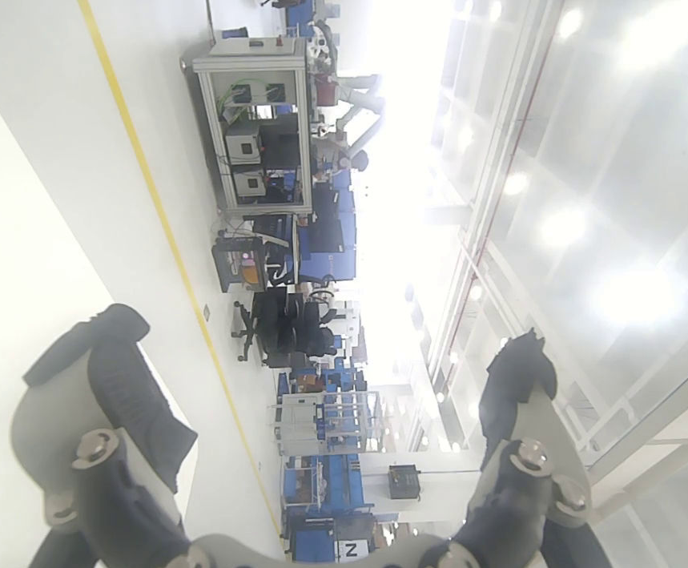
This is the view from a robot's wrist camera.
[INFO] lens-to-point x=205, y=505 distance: 2.55 metres
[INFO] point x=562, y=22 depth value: 5.56 metres
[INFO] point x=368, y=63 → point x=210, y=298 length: 5.58 metres
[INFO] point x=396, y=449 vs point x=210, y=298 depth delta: 4.58 metres
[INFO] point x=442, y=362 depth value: 8.15 metres
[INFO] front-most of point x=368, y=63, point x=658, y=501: point x=658, y=501
